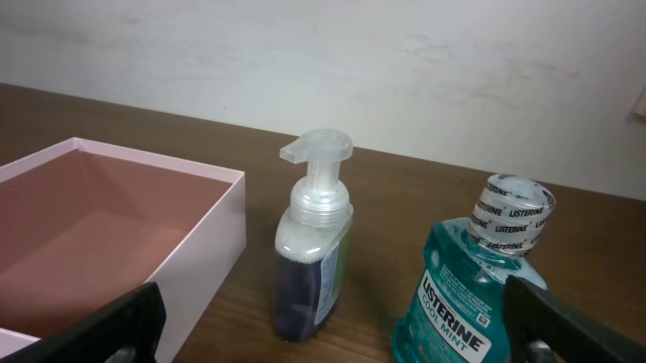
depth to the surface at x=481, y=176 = 57.1 centimeters.
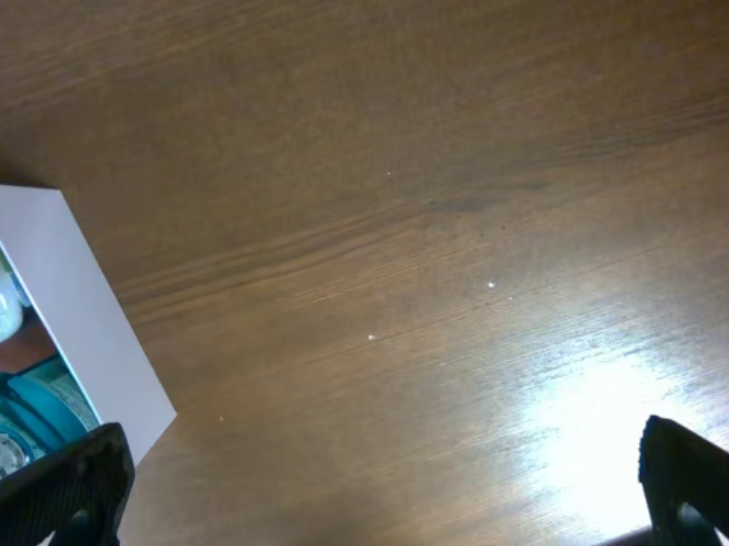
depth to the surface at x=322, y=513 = 40.0 centimeters.
